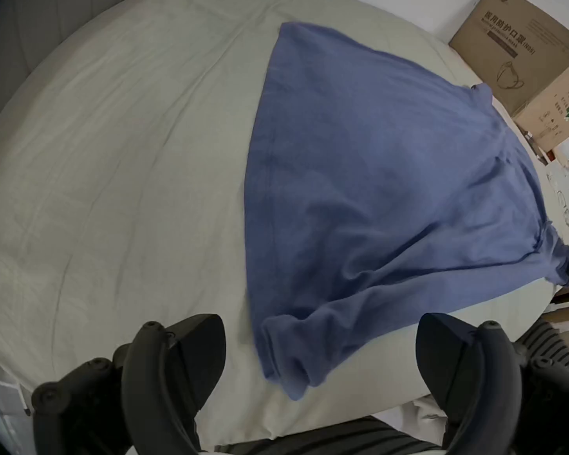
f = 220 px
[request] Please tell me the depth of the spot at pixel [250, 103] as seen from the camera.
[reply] 191 millimeters.
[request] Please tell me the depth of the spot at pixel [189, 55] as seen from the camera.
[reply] 210 millimeters.
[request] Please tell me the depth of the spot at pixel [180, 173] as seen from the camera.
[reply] 155 millimeters.
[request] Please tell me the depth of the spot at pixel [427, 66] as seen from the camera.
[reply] 343 millimeters.
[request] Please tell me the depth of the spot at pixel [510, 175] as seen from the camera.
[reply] 218 millimeters.
